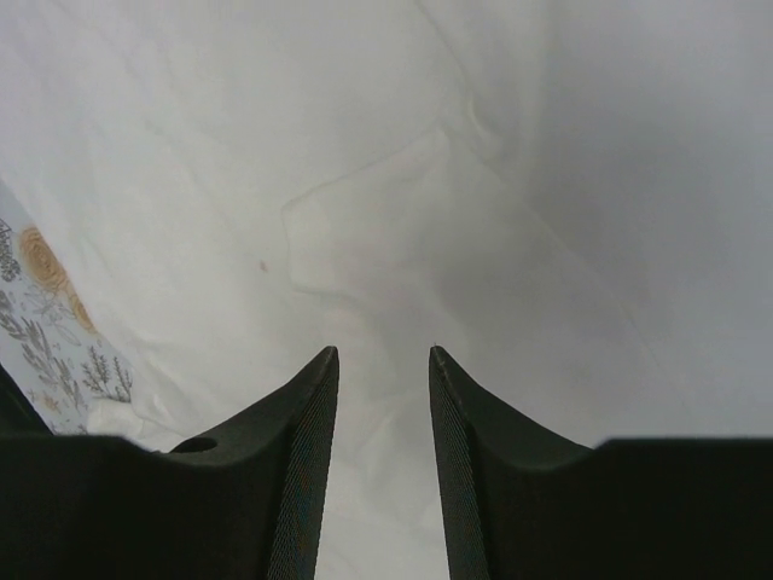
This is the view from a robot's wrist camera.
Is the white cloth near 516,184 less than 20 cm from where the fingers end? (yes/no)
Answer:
yes
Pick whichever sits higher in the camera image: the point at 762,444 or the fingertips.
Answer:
the fingertips
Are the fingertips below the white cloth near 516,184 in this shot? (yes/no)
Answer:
yes
